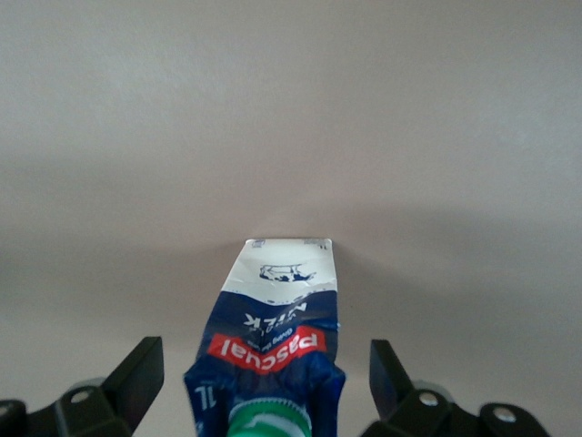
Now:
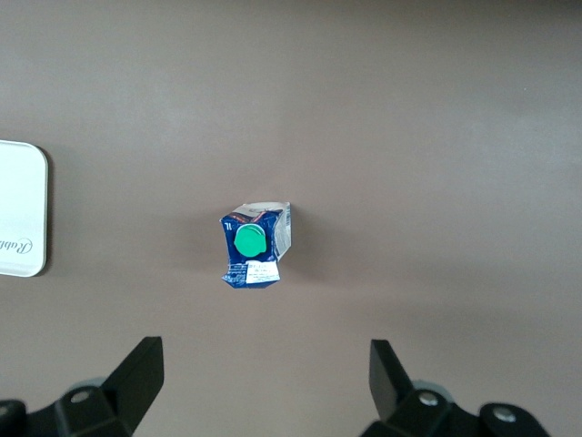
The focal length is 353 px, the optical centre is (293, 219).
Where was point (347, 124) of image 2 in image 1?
[451, 98]
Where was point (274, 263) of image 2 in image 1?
out of view
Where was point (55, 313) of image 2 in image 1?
out of view
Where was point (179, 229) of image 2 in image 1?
[133, 278]
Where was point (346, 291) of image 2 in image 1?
hidden
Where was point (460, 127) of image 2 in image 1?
out of view
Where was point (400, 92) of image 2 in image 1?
[566, 36]
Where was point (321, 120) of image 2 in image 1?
[401, 89]
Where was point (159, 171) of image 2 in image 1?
[94, 176]
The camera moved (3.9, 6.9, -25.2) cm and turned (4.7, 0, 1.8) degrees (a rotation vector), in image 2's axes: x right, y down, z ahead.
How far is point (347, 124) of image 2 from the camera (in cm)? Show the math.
In image 1: (451, 98)
Lens distortion: small
Corrected for the turn = (451, 98) rotated by (-4.7, 0, -1.8) degrees = (444, 125)
Shift in x = 444 − 347 = 97 px
Pixels from centre = 444 − 293 = 151 px
Depth = (focal length × move right − pixels from centre × move ahead) ÷ shift = (353 × 3.9 − 151 × (-25.2)) ÷ 97 = (1376.7 − (-3805.2)) ÷ 97 = 5181.9 ÷ 97 = 53.4 cm
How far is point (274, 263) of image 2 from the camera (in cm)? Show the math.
In image 1: out of view, so can't triangulate
Estimated depth ≈ 36.9 cm
